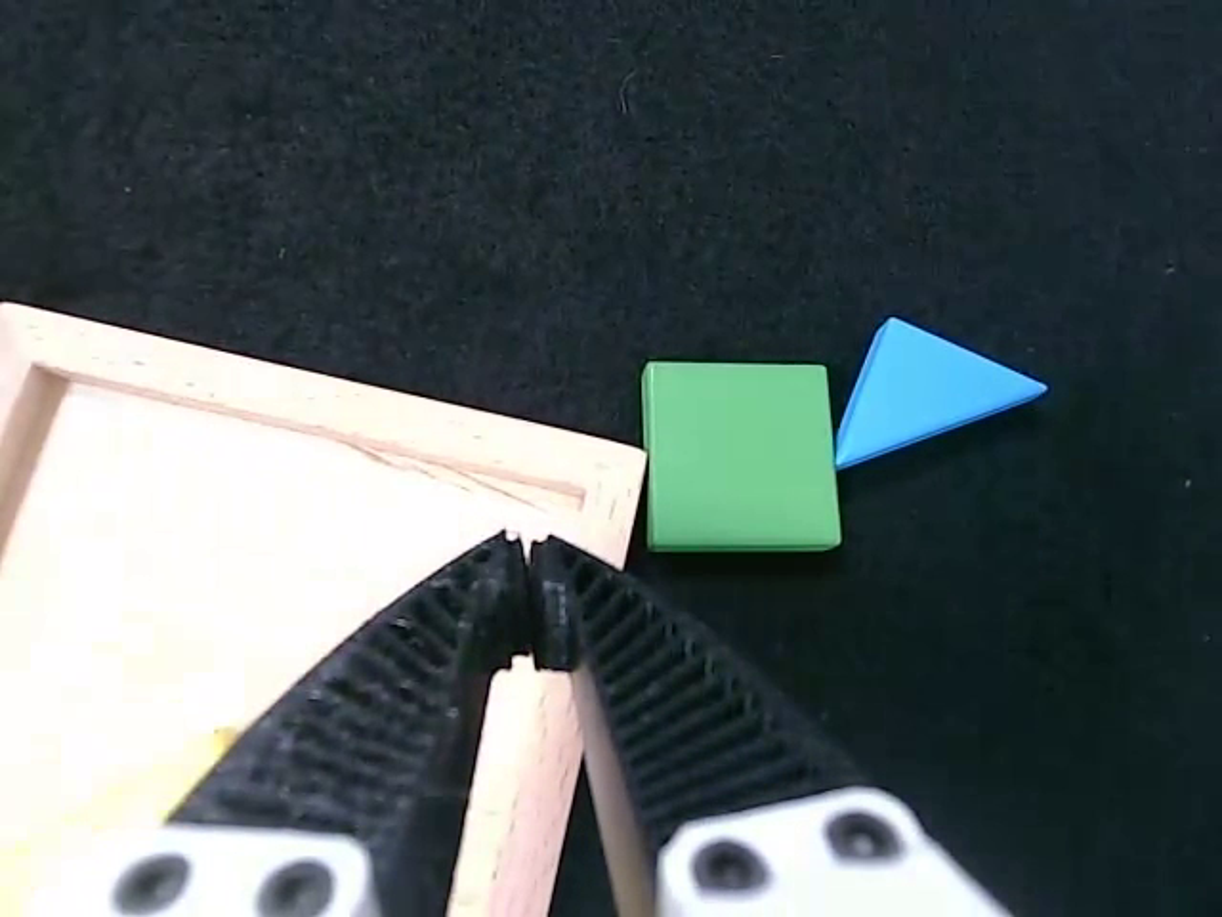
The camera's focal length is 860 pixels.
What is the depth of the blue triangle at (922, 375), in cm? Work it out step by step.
Actual span ≈ 2.4 cm
Endpoints: (903, 321), (943, 432)
Span in pixels = √((943 - 903)² + (432 - 321)²) = 118 px
Depth = focal length × actual span / span in pixels = 860 × 2.4 / 118 = 17.5 cm
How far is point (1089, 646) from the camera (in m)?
0.168
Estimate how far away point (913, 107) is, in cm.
19.7
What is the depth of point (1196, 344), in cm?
18.8
